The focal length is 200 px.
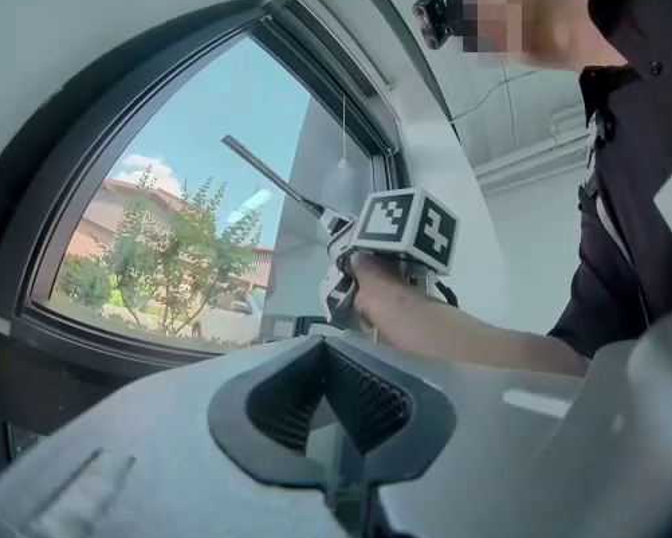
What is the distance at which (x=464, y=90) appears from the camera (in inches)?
43.95

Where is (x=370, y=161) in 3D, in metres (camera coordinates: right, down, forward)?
(0.156, -0.453, 0.782)

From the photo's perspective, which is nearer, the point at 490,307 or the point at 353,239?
the point at 353,239

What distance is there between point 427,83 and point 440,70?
0.454 ft

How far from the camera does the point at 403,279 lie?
21.2 centimetres

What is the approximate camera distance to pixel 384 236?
0.587ft

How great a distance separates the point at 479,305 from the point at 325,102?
0.789 metres

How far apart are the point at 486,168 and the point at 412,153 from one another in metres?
1.411

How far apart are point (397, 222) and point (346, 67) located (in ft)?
4.185

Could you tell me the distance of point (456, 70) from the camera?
97.5 cm

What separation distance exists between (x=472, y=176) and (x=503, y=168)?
63.92 inches

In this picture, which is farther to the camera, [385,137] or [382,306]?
[385,137]

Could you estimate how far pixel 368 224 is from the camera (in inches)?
7.72

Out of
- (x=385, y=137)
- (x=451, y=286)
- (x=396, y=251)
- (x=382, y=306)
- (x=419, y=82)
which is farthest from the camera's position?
(x=419, y=82)

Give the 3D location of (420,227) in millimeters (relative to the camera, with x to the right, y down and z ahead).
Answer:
(73, -34, 166)

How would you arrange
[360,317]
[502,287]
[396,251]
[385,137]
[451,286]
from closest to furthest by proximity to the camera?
[396,251] → [360,317] → [502,287] → [451,286] → [385,137]

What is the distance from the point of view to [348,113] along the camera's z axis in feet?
1.844

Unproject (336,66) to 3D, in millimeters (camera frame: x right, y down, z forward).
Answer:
(12, -609, 433)

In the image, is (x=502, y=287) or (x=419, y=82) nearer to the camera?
(x=502, y=287)

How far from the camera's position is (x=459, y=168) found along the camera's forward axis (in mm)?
605

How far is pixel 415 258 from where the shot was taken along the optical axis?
17.0 cm

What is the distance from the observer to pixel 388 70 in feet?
2.878

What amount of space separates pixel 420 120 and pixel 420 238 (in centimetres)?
94.9
